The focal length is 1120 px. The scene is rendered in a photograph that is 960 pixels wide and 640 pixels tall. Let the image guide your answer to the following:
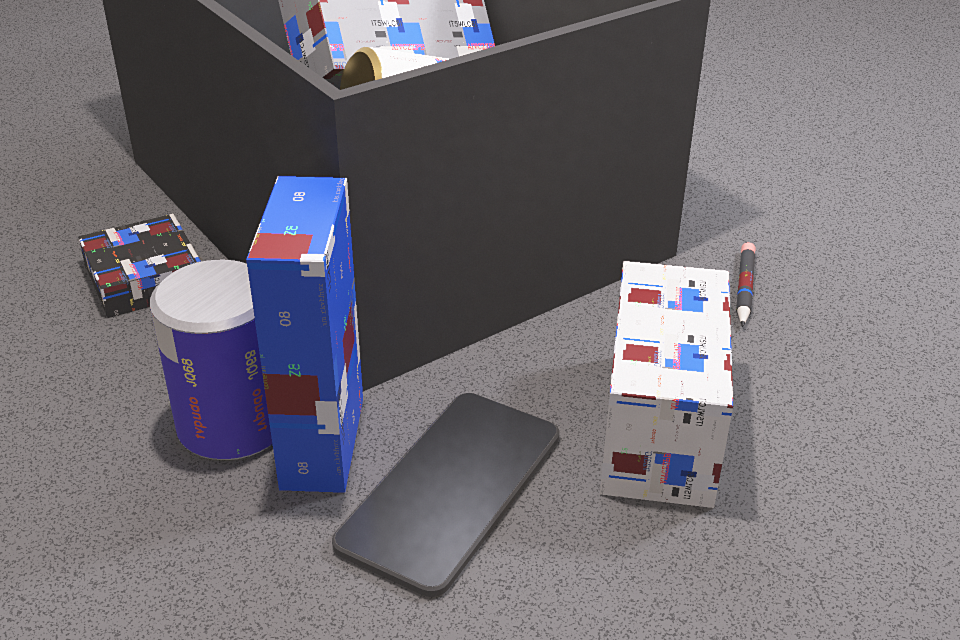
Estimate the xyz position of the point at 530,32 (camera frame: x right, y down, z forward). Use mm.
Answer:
(43, -244, 948)

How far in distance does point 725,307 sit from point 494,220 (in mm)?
166

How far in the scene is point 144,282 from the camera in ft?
2.726

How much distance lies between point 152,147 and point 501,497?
19.07 inches

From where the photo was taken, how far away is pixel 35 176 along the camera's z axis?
1003 mm

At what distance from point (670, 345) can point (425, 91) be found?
213mm

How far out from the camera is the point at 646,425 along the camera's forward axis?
65.1 cm

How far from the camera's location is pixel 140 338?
32.05 inches

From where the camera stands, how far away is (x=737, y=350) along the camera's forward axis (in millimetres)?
808

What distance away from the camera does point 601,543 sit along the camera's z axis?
25.96 inches

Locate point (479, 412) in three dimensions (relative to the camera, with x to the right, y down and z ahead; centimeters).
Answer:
(0.0, 6.1, 73.9)

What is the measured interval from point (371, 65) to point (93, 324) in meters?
0.282

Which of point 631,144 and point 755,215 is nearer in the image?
point 631,144

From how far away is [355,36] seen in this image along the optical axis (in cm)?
88.6

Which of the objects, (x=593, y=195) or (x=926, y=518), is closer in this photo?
(x=926, y=518)

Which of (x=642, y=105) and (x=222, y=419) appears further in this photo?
(x=642, y=105)

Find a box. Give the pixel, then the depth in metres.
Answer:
(134, 261), 0.845 metres

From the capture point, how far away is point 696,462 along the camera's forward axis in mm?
662
